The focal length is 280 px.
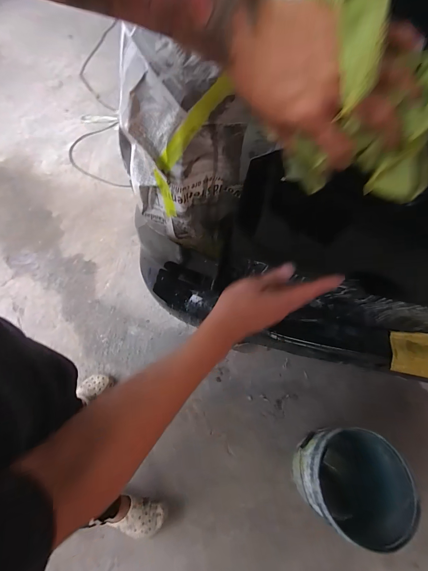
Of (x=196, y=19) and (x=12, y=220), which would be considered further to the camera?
(x=12, y=220)

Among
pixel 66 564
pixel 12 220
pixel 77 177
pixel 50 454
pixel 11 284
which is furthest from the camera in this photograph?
pixel 77 177

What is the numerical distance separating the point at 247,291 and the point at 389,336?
504mm

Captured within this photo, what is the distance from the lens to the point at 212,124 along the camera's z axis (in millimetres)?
314

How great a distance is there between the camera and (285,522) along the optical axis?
105.1 cm

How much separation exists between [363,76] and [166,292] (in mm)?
554

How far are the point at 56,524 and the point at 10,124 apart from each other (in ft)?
7.523

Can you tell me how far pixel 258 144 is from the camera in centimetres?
35.8

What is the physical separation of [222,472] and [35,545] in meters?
1.094

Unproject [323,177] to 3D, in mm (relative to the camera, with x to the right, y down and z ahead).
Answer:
(106, -105, 274)

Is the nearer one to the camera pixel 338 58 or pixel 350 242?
pixel 338 58

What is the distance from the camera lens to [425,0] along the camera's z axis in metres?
0.229

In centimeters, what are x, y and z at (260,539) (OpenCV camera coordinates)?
(16.6, 90.4, 104.2)

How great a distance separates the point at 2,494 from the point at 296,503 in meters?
1.139

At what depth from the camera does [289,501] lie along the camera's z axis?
1082mm

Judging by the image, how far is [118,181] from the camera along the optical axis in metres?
1.690

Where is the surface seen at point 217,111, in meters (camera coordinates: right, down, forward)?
(0.003, -0.190, 0.304)

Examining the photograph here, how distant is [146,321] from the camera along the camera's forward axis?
1.327 m

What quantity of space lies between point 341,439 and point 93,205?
5.386ft

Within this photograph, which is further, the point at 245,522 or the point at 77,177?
the point at 77,177

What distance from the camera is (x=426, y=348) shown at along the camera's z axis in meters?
0.657

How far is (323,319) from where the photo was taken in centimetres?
69.2

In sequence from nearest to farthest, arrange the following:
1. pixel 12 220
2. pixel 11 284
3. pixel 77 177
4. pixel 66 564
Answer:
pixel 66 564 → pixel 11 284 → pixel 12 220 → pixel 77 177
